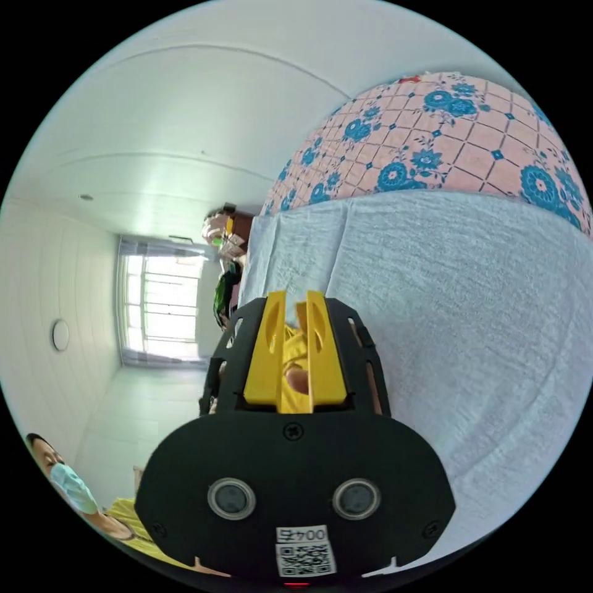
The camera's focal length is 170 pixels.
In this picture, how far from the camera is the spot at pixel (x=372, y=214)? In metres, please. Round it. ~0.21 metres
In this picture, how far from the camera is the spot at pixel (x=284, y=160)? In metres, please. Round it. ~0.57 metres
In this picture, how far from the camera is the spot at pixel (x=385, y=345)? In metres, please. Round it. ~0.18 metres
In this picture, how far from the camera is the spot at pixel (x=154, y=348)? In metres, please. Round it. ~3.11 metres
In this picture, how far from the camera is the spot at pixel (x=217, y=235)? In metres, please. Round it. ~2.15 metres
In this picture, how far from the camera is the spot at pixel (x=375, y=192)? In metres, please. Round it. ~0.21 metres
